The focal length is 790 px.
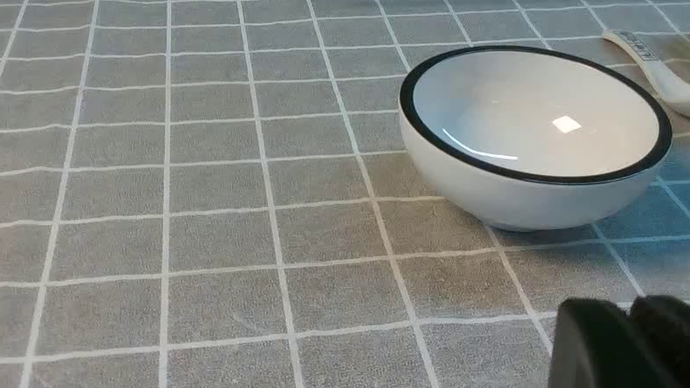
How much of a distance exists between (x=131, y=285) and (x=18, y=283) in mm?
45

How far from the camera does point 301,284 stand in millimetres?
327

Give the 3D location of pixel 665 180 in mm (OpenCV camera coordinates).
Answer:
(159, -7, 401)

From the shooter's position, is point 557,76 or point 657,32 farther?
point 657,32

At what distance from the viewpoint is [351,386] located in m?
0.287

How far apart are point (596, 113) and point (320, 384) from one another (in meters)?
0.183

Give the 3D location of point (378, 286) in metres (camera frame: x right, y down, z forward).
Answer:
(0.014, 0.038, 0.328)

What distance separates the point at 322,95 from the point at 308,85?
14mm

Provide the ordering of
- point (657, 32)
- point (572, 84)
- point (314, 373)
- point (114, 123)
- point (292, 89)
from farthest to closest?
point (657, 32) > point (292, 89) > point (114, 123) > point (572, 84) > point (314, 373)

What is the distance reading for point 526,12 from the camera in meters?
0.551

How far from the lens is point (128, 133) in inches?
16.04

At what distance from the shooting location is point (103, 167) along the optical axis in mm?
383

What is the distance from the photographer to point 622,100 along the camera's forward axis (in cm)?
36.3

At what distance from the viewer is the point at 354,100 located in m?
0.447

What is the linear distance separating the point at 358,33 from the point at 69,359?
301mm

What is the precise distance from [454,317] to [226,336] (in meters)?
0.090

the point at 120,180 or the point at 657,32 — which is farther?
the point at 657,32

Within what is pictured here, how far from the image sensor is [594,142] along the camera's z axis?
36.0 centimetres

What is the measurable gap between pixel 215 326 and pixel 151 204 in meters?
0.084

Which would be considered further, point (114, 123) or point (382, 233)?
point (114, 123)

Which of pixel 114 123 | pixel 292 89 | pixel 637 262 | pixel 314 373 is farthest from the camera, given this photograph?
pixel 292 89

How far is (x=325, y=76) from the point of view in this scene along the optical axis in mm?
467

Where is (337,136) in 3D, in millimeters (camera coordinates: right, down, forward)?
(-4, -31, 416)
